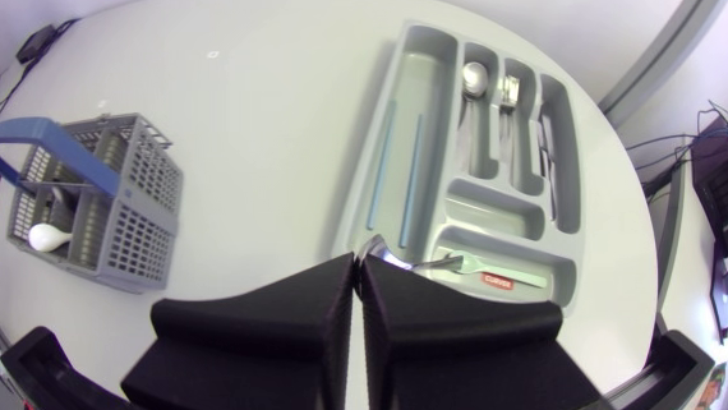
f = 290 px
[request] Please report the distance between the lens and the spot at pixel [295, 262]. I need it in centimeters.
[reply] 28.6
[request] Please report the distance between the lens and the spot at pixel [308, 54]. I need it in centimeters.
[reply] 39.1
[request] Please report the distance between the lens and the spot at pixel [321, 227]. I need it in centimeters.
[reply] 30.1
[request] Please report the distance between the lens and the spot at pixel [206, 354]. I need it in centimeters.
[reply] 3.8
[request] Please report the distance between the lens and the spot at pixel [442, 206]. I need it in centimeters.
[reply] 27.6
